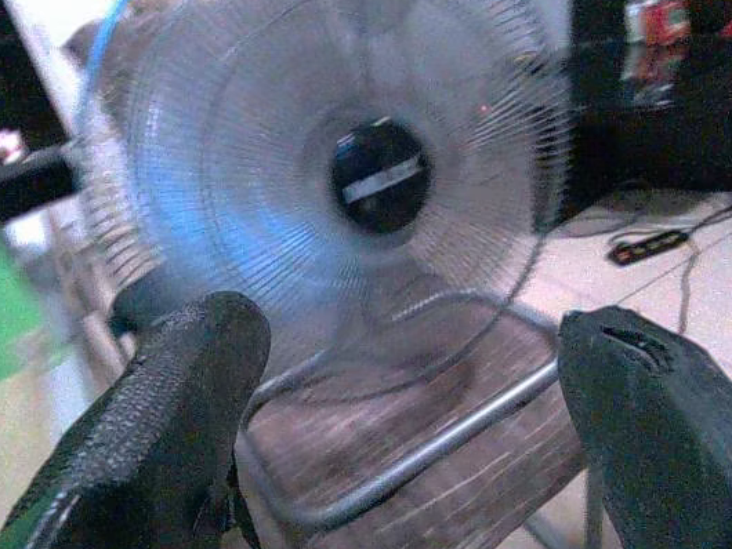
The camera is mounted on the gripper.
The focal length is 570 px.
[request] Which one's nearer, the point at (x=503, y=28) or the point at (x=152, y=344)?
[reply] The point at (x=152, y=344).
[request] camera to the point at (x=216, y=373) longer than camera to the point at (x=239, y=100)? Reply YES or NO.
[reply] NO.
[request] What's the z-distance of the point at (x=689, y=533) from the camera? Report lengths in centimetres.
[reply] Around 6.5 centimetres.
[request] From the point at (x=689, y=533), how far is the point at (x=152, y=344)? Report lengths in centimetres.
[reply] Around 7.3 centimetres.
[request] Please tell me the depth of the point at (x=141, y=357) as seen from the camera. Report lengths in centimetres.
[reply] Around 7.4 centimetres.
